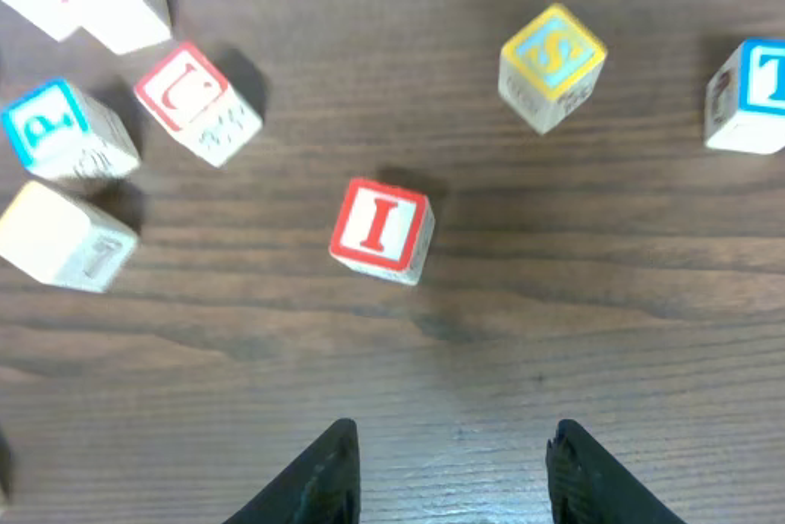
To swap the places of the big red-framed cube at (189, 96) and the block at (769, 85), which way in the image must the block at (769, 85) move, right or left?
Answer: Left
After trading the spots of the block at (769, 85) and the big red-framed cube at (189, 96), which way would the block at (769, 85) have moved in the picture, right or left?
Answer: Left
